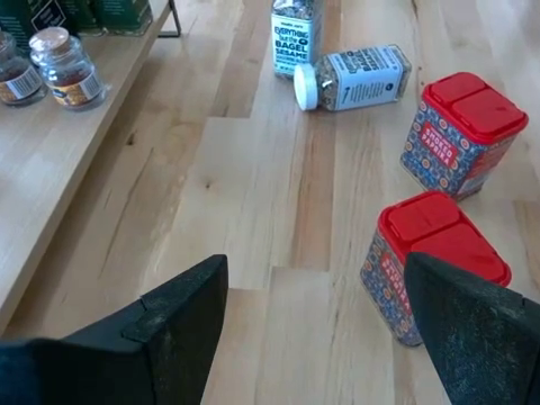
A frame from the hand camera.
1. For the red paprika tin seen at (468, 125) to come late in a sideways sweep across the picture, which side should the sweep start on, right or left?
left
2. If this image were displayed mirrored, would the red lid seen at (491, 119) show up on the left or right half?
left
